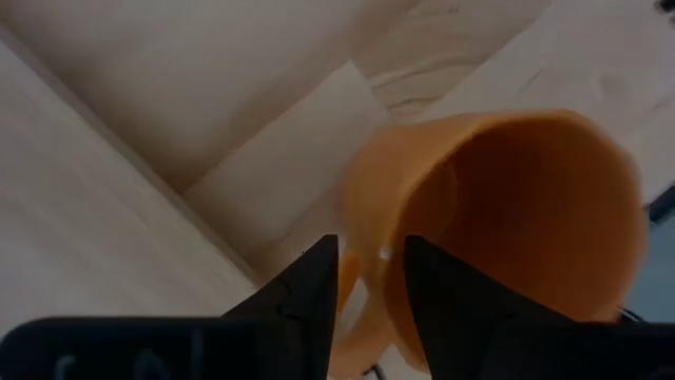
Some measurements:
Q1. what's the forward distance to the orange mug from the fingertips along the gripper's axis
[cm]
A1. 4.7

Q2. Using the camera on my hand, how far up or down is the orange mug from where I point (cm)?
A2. up by 0.7

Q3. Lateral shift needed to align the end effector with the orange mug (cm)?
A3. right by 6.6

